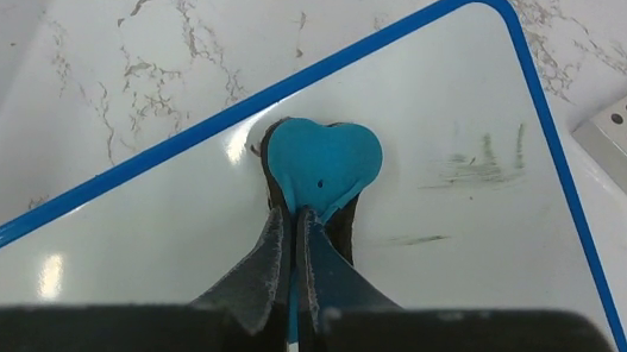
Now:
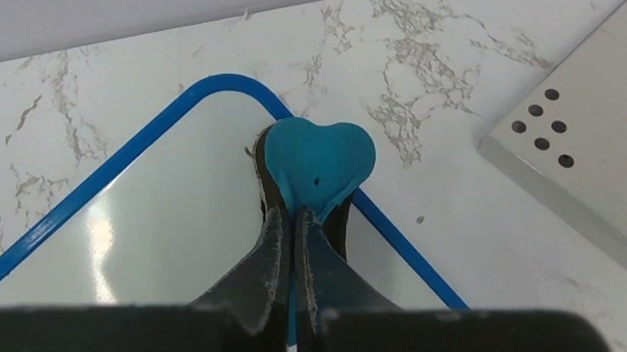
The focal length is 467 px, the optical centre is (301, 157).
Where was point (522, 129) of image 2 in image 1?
[620, 121]
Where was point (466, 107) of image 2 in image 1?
[565, 96]
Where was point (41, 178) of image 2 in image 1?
[152, 65]
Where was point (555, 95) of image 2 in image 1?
out of view
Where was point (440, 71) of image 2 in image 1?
[545, 60]
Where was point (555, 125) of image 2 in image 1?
out of view
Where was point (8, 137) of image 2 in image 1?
[121, 20]
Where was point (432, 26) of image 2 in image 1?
[542, 21]
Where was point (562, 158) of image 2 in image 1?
out of view
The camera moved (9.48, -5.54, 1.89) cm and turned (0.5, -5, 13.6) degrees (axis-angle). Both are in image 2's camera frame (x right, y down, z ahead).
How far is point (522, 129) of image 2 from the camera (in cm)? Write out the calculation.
Match in image 1: (620, 121)
Lens distortion: small
Without the rotation = (620, 121) rotated by (-0.5, 5, -13.6) degrees = (664, 39)
Shift in x = 664 - 522 = 142 px
Pixels from centre = 664 - 301 = 363 px
Depth = (focal length * move right - pixels from centre * move ahead) / shift = (467 * 9.48 - 363 * 1.89) / 142 = (4427.16 - 686.07) / 142 = 3741.09 / 142 = 26.3 cm
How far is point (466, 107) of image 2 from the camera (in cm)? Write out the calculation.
Match in image 1: (565, 96)
Lens distortion: small
Without the rotation = (565, 96) rotated by (-0.5, 5, -13.6) degrees = (598, 28)
Shift in x = 598 - 466 = 132 px
Pixels from centre = 598 - 301 = 297 px
Depth = (focal length * move right - pixels from centre * move ahead) / shift = (467 * 9.48 - 297 * 1.89) / 132 = (4427.16 - 561.33) / 132 = 3865.83 / 132 = 29.3 cm
